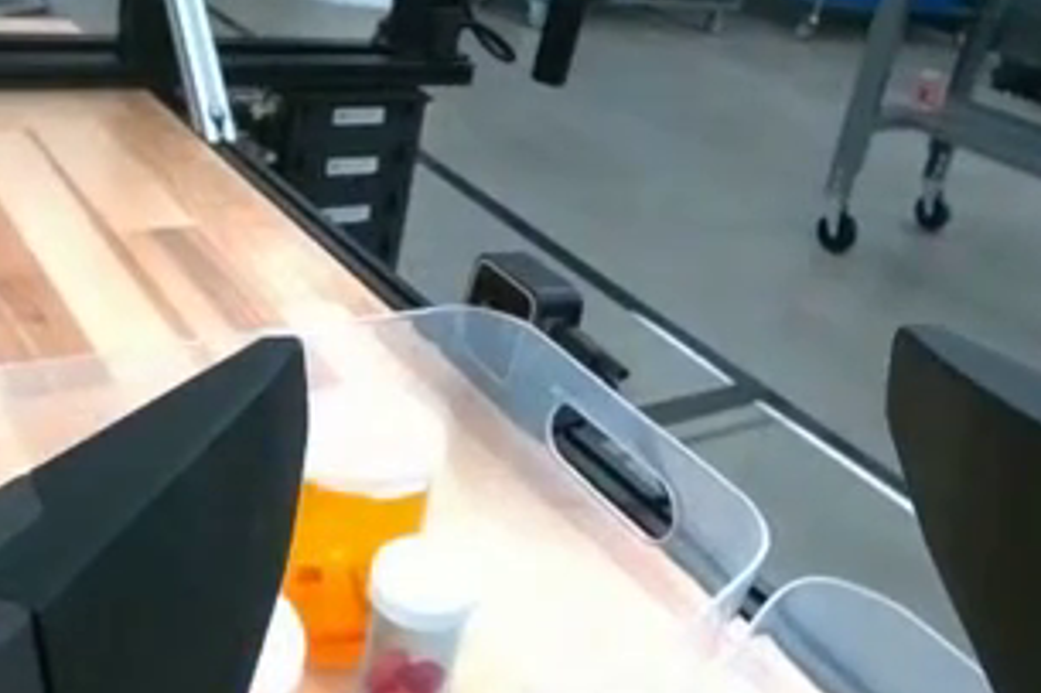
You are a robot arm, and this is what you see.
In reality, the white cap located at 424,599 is 3 cm wide.
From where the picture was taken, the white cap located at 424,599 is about 27 cm away.
